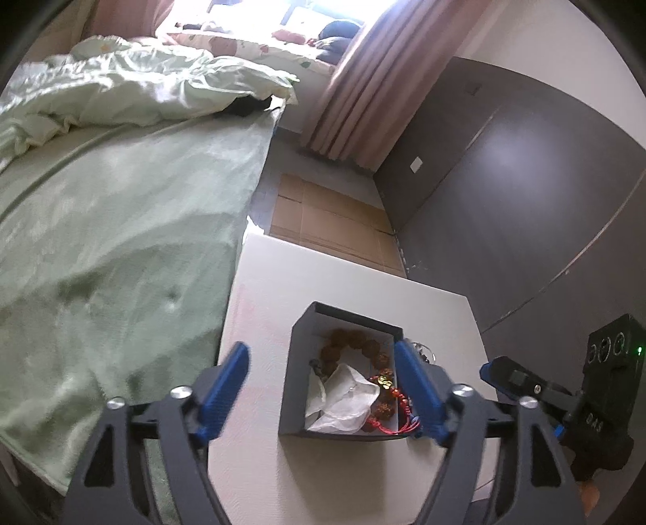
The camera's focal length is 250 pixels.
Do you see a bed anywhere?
yes
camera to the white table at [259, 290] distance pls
27.1 centimetres
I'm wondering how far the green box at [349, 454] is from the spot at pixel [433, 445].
not in the image
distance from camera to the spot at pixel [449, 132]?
104.6 centimetres
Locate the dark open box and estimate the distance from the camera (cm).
[297, 364], 20.5 centimetres
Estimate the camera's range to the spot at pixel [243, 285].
26.6 centimetres
